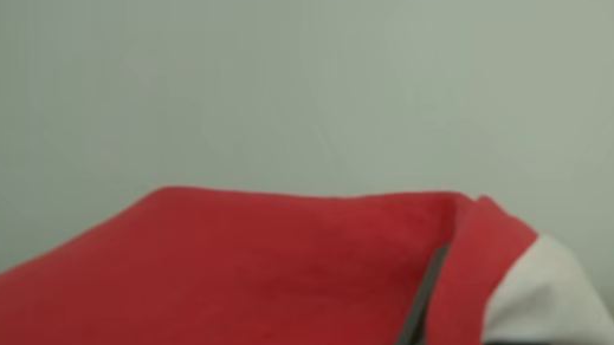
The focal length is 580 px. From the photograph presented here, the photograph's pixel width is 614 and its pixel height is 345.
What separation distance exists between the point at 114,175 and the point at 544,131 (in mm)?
346

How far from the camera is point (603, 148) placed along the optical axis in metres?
0.512

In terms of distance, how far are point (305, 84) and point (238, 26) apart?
6.0 centimetres

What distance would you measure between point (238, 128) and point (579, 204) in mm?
334

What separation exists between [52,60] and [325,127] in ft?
0.578

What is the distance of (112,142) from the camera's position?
42.0 centimetres

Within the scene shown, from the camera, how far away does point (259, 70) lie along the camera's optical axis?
0.422 m

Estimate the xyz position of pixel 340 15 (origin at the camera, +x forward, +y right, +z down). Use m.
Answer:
(0.417, 0.023, -0.110)

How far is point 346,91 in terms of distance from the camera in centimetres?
44.2

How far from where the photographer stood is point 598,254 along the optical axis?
567mm

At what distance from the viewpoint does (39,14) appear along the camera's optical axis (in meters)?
0.379

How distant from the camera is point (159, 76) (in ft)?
1.341

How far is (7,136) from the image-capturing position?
0.402 meters

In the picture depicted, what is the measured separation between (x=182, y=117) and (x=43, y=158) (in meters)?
0.087

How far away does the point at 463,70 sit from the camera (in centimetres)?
45.5

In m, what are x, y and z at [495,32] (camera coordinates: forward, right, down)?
(0.446, 0.147, -0.113)

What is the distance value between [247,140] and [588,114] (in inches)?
11.90

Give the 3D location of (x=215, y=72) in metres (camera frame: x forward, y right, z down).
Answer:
(0.416, -0.059, -0.066)
